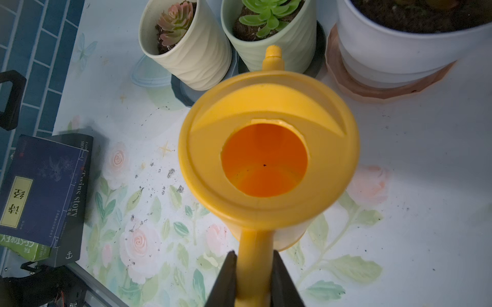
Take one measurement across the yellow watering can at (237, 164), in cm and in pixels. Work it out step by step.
Physical size: about 7.5 cm
Edge pixels: (181, 128), (316, 215)
Size in the image = sqrt((316 - 181)^2 + (215 - 128)^2) = 161 px
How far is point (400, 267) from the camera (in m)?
0.19
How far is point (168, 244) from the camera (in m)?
0.31
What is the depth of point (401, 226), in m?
0.20
